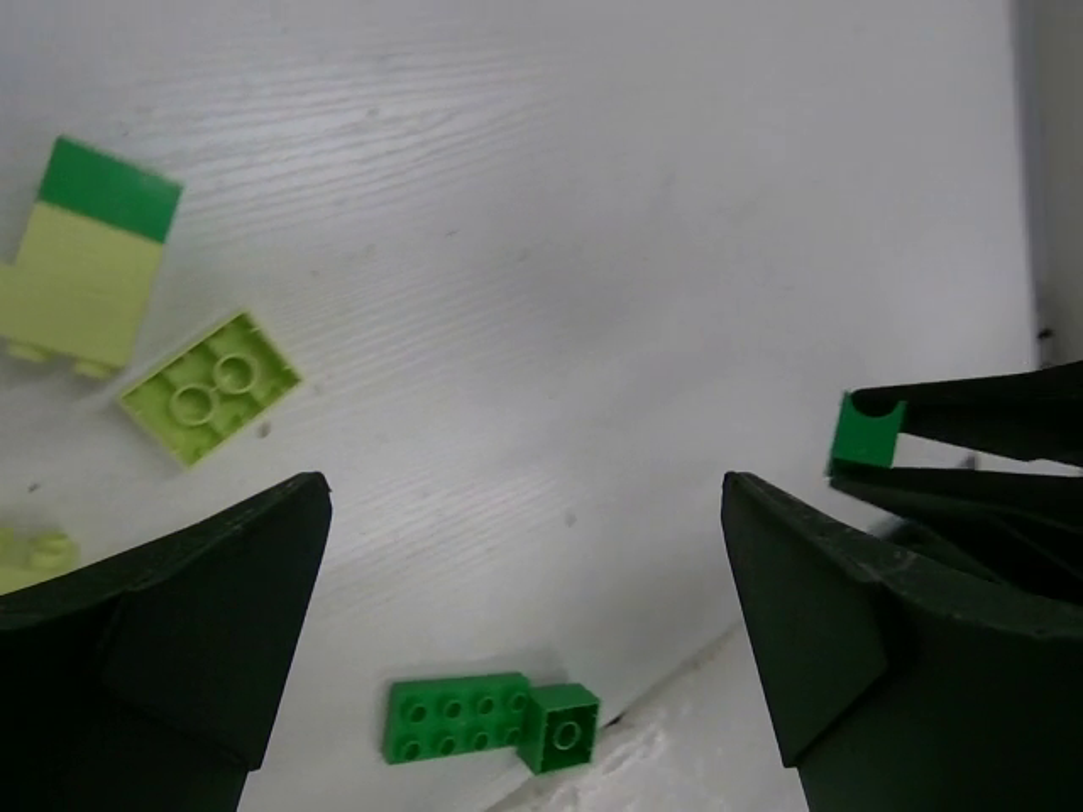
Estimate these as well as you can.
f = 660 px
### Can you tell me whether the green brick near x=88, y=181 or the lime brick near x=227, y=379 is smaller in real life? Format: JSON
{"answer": "green brick"}

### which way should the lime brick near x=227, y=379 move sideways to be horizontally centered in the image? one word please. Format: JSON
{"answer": "right"}

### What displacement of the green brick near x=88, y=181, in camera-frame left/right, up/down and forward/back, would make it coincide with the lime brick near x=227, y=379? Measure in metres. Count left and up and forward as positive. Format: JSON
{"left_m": -0.023, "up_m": -0.054, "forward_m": 0.034}

